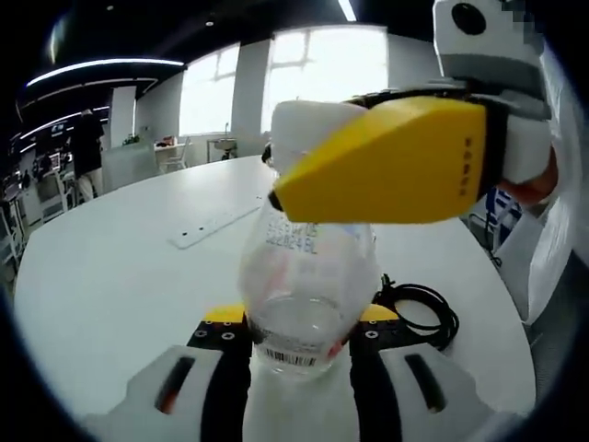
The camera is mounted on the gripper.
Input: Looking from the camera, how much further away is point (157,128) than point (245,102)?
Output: approximately 1110 mm
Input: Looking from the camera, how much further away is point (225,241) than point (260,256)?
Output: approximately 225 mm
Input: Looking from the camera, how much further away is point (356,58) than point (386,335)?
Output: approximately 1730 mm
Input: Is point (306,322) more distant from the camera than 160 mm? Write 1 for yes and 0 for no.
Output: 0
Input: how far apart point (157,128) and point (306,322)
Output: approximately 5810 mm
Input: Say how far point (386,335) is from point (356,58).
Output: approximately 2833 mm
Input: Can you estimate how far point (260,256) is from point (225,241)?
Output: approximately 249 mm
